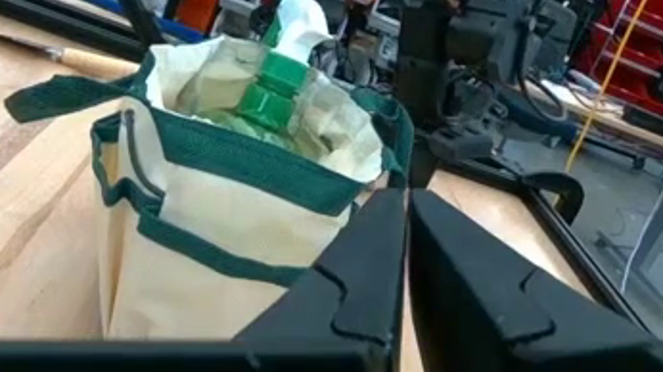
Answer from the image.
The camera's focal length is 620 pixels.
Q: With respect to the gripper, is the bag at pixel x=228, y=209 located on the left or on the right? Reply in plain English.
A: Going by the photo, left.
